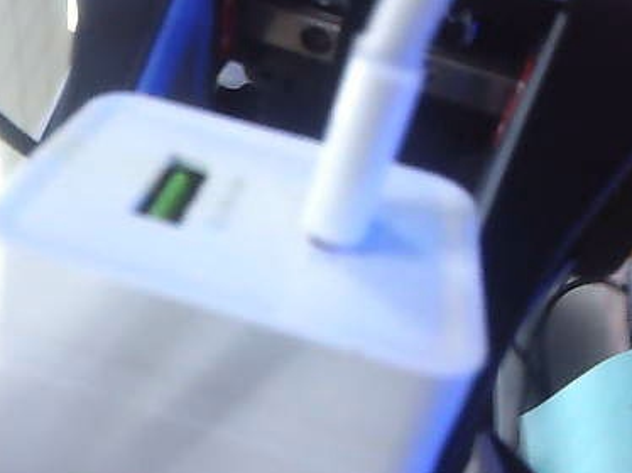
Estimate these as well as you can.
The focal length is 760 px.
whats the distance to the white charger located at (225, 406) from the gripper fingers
roughly 3.4 cm

